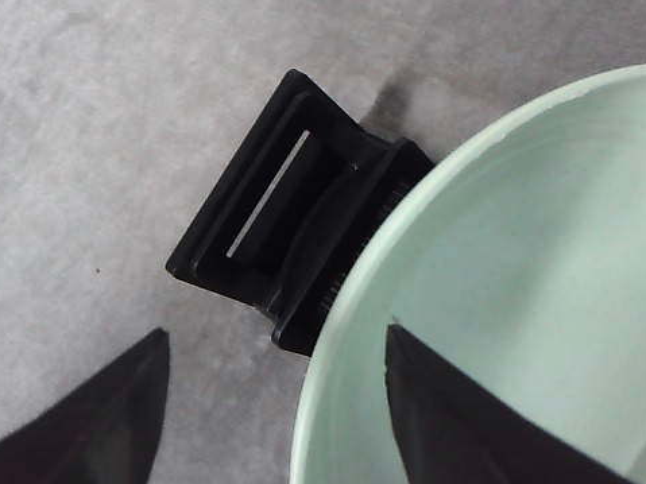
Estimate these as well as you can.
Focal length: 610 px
With respect to the fingers, the pale green plate at column 537, row 258 is located on the right.
Counting only the direction the gripper points, the pale green plate at column 537, row 258 is ahead of the jaw tips by 66mm.
